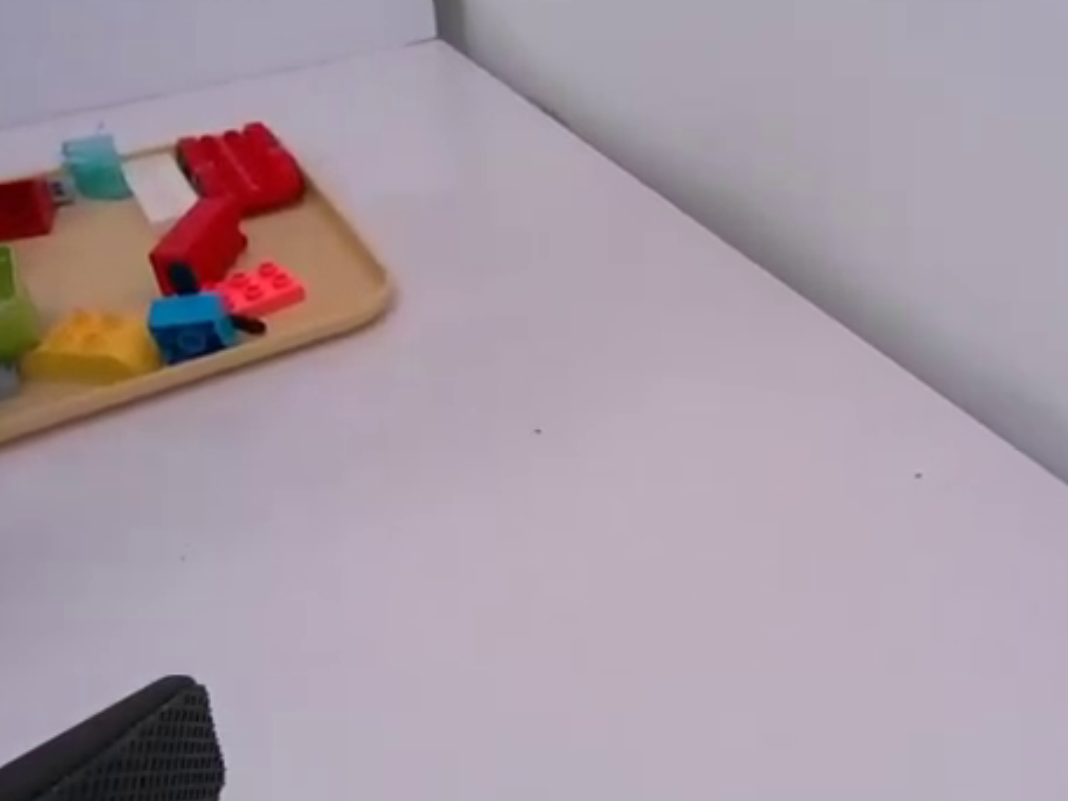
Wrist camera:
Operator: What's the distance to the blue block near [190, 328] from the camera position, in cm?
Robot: ~44.1 cm
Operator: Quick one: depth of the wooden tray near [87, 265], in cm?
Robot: ~53.0 cm
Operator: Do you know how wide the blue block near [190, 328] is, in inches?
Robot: ~1.4 in
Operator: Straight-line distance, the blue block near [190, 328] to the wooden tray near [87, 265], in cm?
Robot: ~14.4 cm
